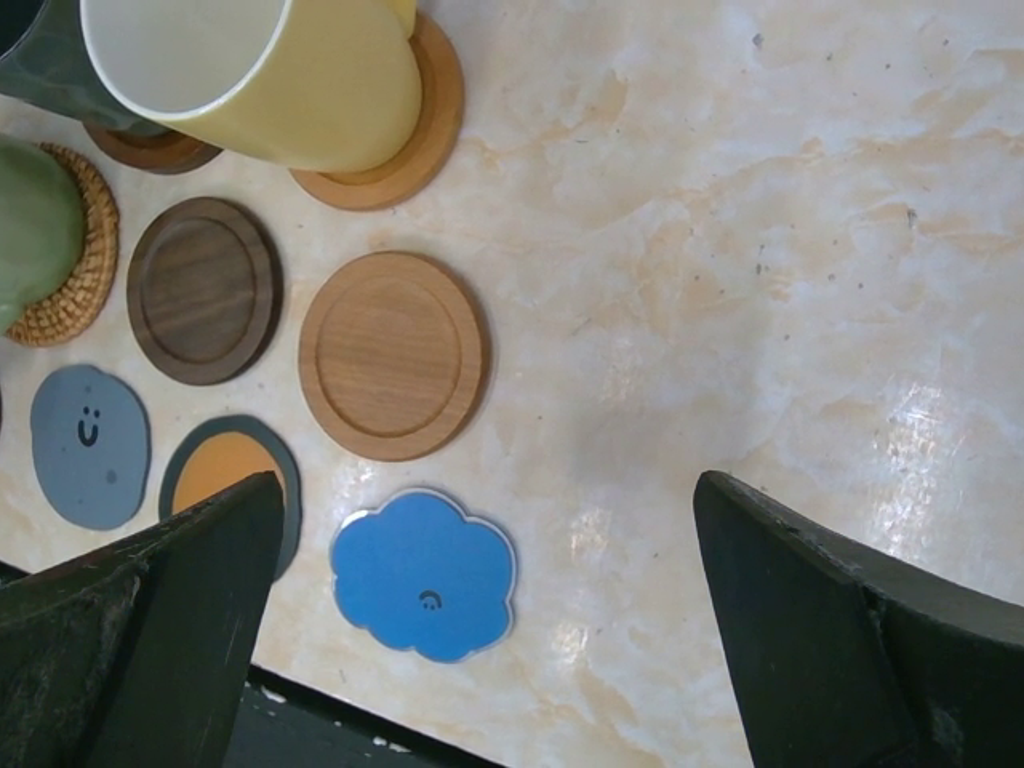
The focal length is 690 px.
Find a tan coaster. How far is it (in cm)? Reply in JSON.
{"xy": [367, 191], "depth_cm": 29.9}
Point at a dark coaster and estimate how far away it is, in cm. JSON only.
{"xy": [207, 280], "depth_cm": 32.8}
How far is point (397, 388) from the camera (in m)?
0.297
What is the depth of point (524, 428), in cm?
28.5
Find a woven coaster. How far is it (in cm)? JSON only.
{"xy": [55, 319], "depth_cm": 36.0}
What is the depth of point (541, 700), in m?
0.286
